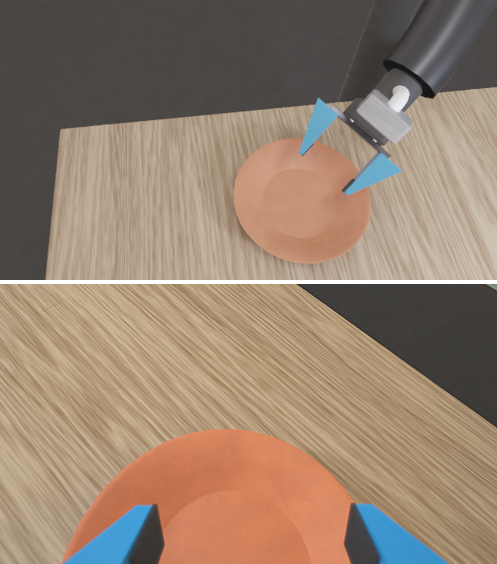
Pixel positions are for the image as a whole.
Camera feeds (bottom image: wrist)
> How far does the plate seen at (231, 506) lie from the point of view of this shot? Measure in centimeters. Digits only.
19.5
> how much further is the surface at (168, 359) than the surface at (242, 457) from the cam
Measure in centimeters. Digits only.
5.4
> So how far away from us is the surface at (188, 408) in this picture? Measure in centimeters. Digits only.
23.6
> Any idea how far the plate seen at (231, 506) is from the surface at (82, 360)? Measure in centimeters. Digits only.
17.4
